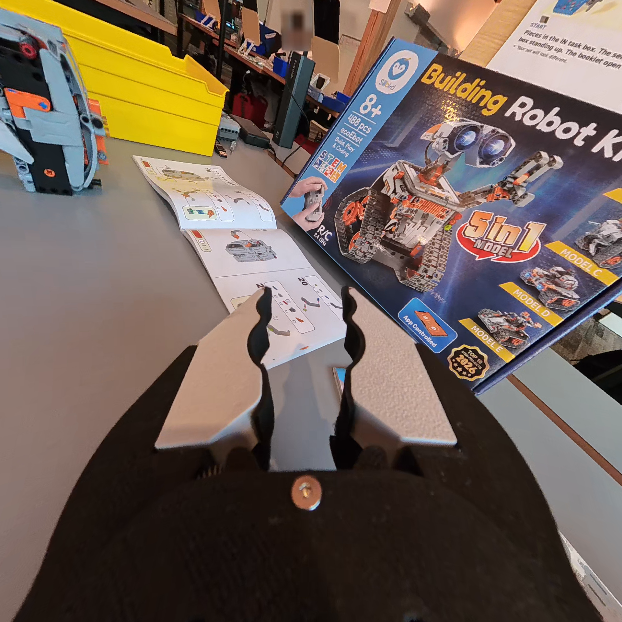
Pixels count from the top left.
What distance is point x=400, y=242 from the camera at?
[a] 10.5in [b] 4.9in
[a]
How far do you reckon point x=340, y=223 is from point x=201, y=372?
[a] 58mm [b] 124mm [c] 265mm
[c]
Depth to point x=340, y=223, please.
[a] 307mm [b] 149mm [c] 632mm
[a]
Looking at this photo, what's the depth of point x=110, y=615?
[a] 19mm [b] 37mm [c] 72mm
[b]
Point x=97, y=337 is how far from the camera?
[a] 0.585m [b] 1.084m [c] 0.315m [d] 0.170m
[d]
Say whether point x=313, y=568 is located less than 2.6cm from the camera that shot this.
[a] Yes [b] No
[b]
